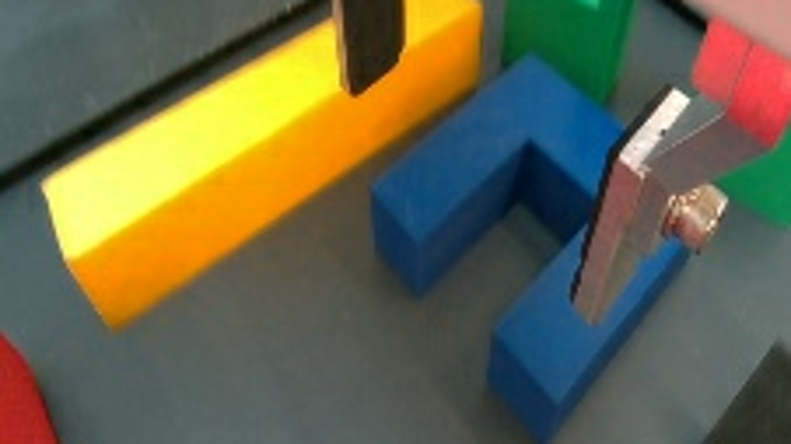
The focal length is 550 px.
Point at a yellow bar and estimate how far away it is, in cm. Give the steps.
Pixel: (138, 218)
Edge pixels: (66, 262), (481, 14)
Size in the image = √((481 - 66)² + (262 - 14)²) = 483 px
Actual size ≈ 19.6 cm
Depth = focal length × actual size / size in the image = 550 × 19.6 / 483 = 22.3 cm
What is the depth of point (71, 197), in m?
0.210
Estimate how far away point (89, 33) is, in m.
0.268
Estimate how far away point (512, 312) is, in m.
0.196
